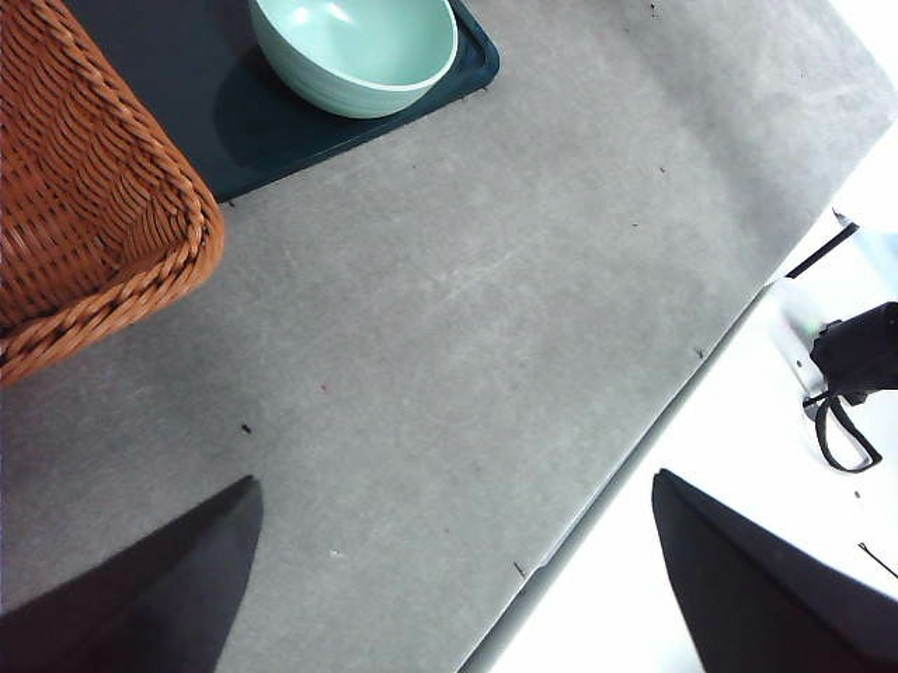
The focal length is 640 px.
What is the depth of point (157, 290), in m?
0.25
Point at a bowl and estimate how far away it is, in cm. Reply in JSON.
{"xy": [359, 59], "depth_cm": 40.8}
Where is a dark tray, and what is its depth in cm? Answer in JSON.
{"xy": [188, 55], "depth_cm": 35.9}
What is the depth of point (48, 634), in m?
0.07
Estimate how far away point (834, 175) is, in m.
0.65
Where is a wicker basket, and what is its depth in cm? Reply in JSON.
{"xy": [114, 230], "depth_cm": 28.9}
